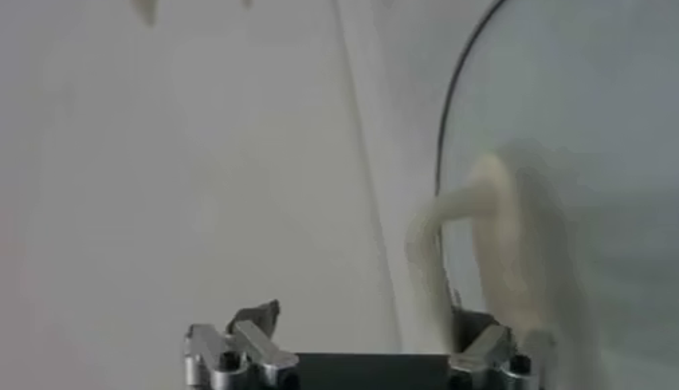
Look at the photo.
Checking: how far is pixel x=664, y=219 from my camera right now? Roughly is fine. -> 7 in
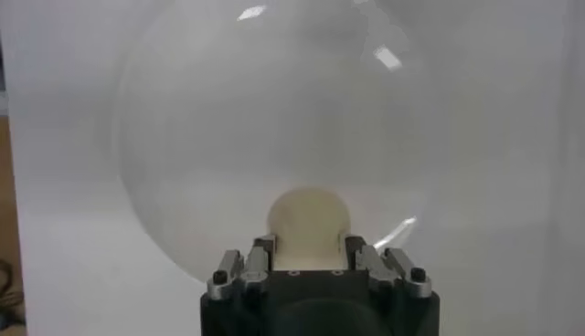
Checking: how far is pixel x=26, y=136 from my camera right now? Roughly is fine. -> 11 in
